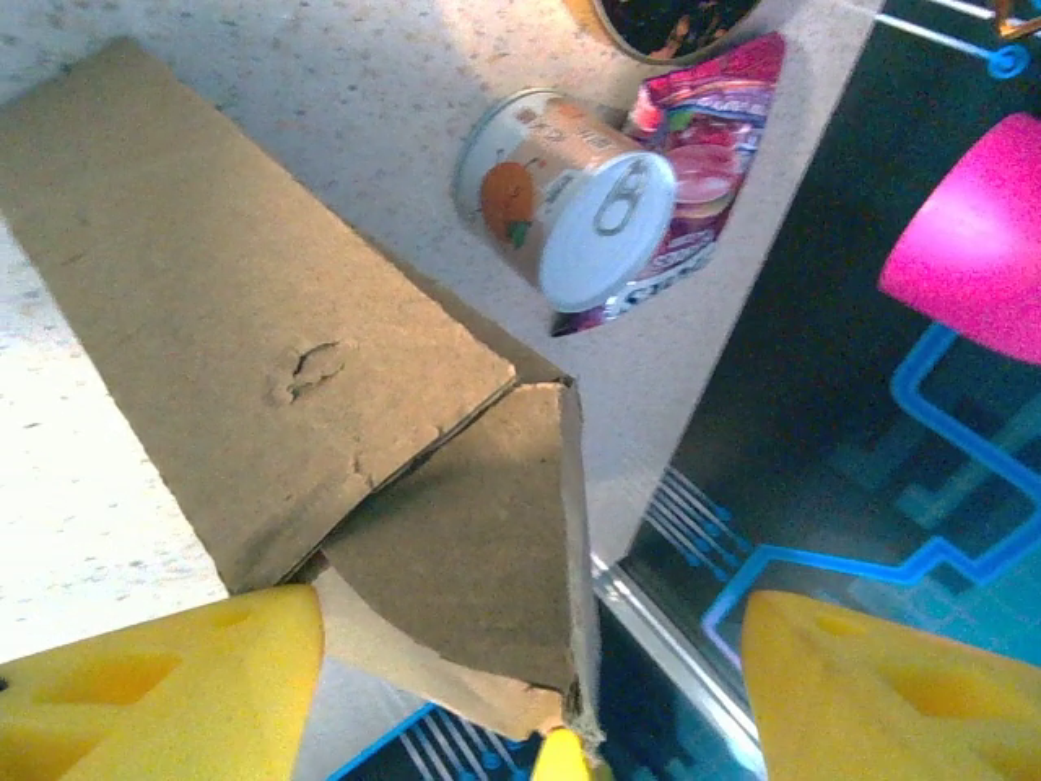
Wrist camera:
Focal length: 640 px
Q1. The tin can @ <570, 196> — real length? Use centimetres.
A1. Roughly 9.6 centimetres.

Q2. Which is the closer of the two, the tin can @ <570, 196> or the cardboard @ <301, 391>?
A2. The cardboard is nearer.

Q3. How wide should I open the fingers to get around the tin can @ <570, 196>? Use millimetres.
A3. Best guess: 66 millimetres.

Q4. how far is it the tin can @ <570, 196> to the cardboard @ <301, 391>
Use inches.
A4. 6.3 inches or so.

